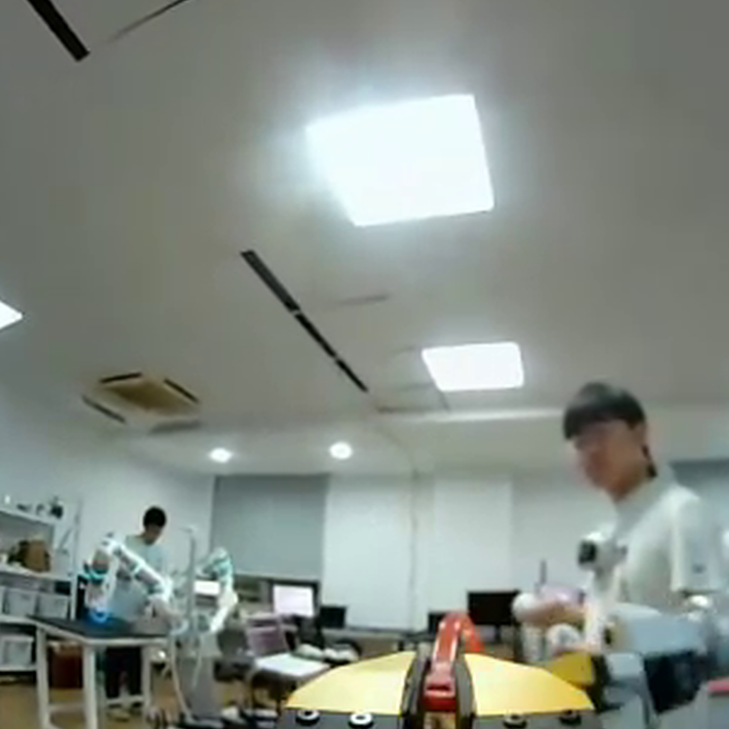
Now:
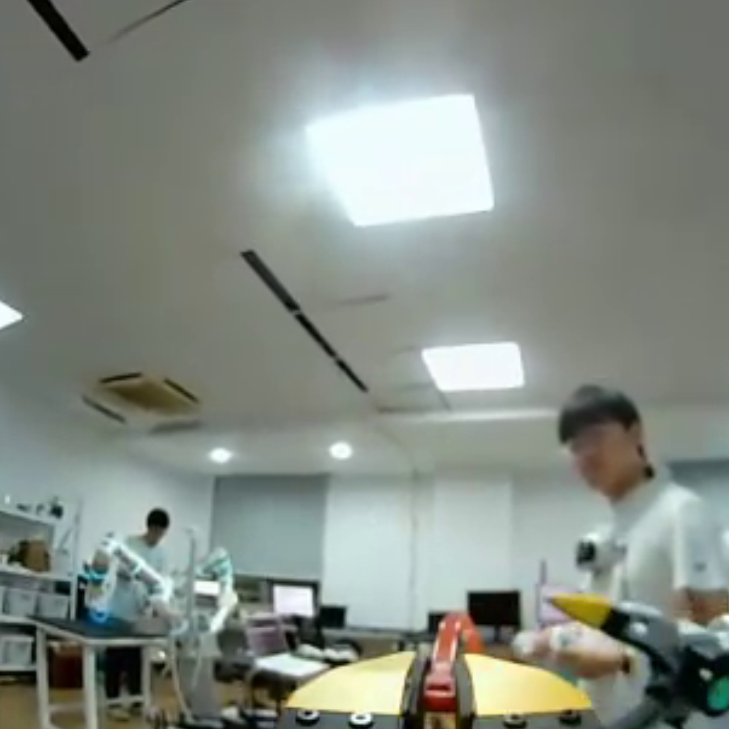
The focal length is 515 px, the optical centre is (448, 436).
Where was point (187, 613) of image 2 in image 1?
[187, 613]
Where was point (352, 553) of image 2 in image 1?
[352, 553]
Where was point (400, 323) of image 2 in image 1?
[400, 323]
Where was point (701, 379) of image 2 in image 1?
[700, 378]
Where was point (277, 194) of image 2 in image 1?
[277, 195]
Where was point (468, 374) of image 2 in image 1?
[468, 374]
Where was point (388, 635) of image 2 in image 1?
[388, 635]
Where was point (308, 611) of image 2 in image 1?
[308, 611]
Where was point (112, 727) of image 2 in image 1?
[112, 727]
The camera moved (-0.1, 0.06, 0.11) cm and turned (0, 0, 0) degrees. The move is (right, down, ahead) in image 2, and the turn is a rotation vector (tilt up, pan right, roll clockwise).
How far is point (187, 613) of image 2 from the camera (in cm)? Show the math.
Same point in image 1: (187, 613)
Lens distortion: too large to triangulate
Estimated depth ~ 258.5 cm
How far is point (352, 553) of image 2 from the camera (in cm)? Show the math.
Same point in image 1: (352, 553)
Lens distortion: small
Corrected for the turn = (352, 553) rotated by (0, 0, 0) degrees = (352, 553)
Shift in x = 352 - 352 = 0 px, too small to triangulate
Estimated depth ~ 521.8 cm
